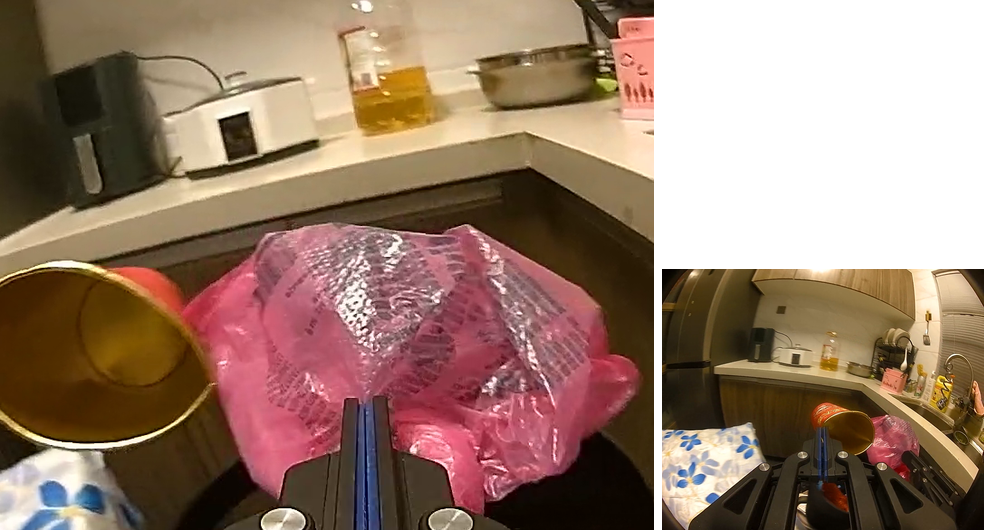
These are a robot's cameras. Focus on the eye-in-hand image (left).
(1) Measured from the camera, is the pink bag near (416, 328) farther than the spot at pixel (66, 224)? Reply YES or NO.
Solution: NO
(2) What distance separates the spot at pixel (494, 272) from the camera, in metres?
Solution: 0.148 m
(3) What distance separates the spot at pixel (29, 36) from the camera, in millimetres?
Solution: 1151 mm
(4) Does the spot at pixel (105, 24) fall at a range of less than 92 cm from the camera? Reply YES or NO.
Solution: NO
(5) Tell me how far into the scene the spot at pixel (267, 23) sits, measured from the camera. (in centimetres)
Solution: 117.5 cm
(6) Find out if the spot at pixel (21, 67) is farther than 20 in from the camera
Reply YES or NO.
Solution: YES
